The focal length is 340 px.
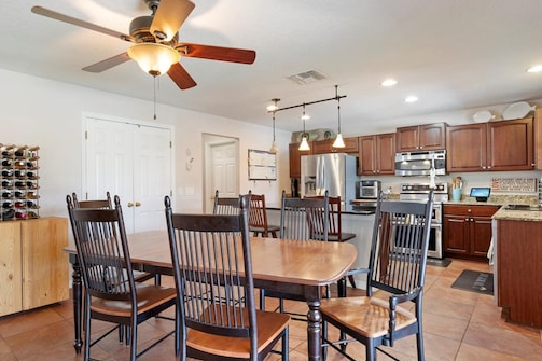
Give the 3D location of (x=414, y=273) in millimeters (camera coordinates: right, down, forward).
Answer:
(801, 525, 1946)

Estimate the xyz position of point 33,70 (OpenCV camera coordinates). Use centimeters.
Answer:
(-238, -110, 322)

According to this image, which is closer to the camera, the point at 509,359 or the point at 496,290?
the point at 509,359

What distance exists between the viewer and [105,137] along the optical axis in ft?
13.2

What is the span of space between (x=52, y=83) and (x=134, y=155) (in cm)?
123

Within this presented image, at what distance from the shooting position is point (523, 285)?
2853 mm

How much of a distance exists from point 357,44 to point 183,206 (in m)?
3.28

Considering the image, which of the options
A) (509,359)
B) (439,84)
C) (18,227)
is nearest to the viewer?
(509,359)

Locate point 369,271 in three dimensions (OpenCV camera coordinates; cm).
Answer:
(60, 56, 212)

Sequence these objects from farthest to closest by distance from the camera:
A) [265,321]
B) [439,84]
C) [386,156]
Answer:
[386,156]
[439,84]
[265,321]

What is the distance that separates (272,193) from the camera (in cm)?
684

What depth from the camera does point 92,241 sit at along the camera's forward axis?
1875 millimetres

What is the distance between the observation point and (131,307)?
72.7 inches

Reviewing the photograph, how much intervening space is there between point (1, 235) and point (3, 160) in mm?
711

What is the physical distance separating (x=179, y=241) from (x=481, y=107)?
5551 mm

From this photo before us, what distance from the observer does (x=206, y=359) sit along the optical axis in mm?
1487

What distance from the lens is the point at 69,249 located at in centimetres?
214

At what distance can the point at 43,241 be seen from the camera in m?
3.02

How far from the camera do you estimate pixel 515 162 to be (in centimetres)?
507

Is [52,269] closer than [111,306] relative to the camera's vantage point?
No

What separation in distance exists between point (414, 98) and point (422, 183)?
1.77m

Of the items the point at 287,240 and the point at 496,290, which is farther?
the point at 496,290

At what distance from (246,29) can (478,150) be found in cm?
437
